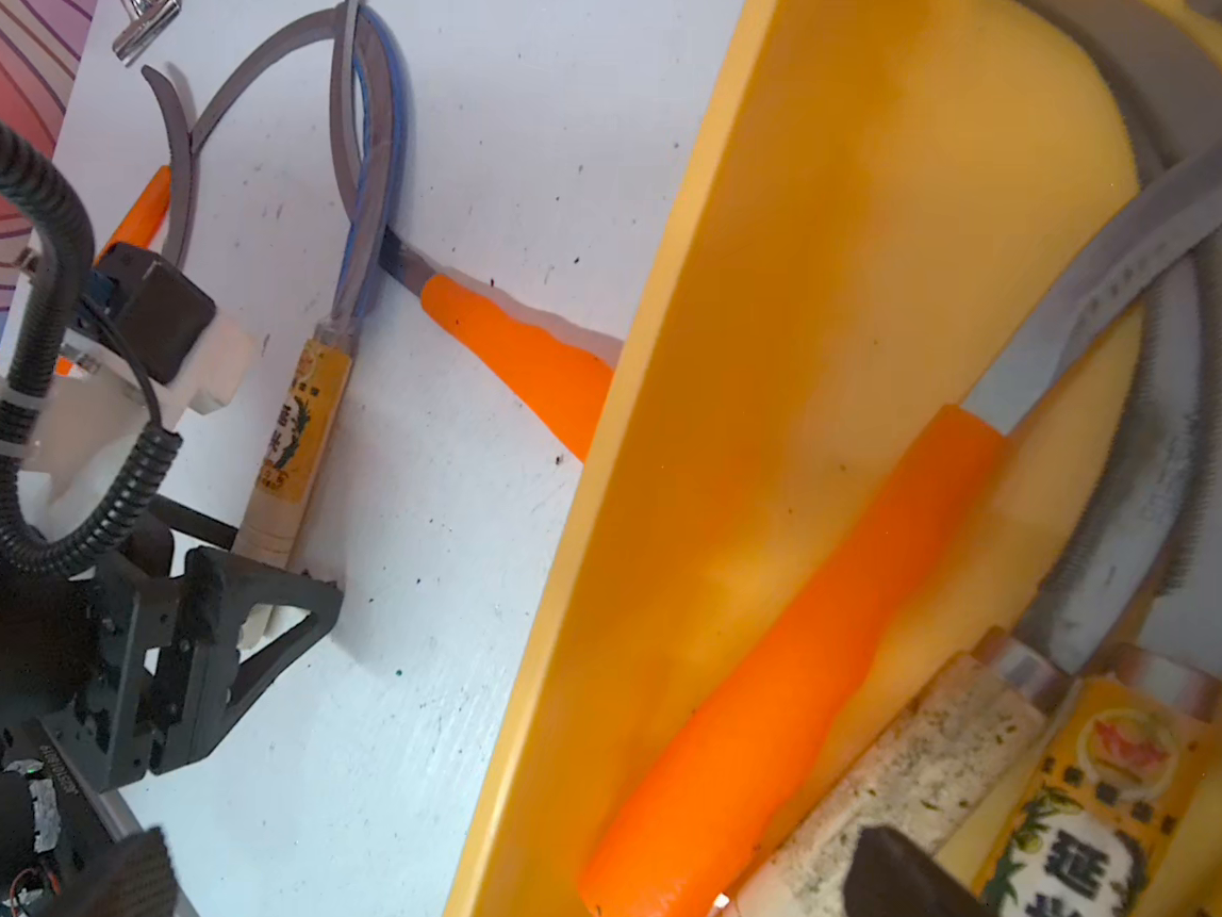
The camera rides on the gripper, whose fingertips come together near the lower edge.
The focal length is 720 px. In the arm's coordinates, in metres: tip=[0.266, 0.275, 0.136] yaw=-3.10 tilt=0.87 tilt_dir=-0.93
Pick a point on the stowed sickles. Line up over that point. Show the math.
Stowed sickles: at (1099, 822)
Where the gripper would land: (740, 769)
Error right in the picture ~ 0.067 m
Error up in the picture ~ -0.003 m
Picture right, in the arm's axes = (cos(yaw), sin(yaw)) = (cos(-3.10), sin(-3.10)) = (-0.999, -0.042)
Picture up, in the arm's axes = (-sin(yaw), cos(yaw)) = (0.042, -0.999)
Move = error right * picture right + error up * picture up = 0.067 * (-0.999, -0.042) + (-0.003) * (0.042, -0.999) = (-0.067, 0.000) m
Target = tip + move = (0.266, 0.275) + (-0.067, 0.000) = (0.199, 0.275) m
Distance to move = sqrt((-0.067)**2 + 0.000**2) = 0.067 m
Lined up to begin with (within 0.02 m)? 0.067 >= 0.02, so no
